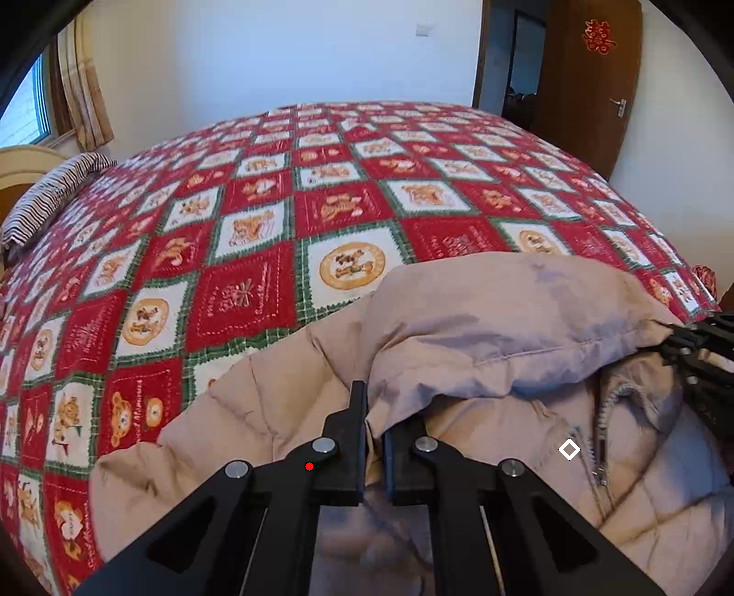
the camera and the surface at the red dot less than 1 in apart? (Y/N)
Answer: N
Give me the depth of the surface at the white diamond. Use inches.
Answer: about 4.7 in
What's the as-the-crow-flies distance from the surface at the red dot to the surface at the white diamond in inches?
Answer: about 5.7 in
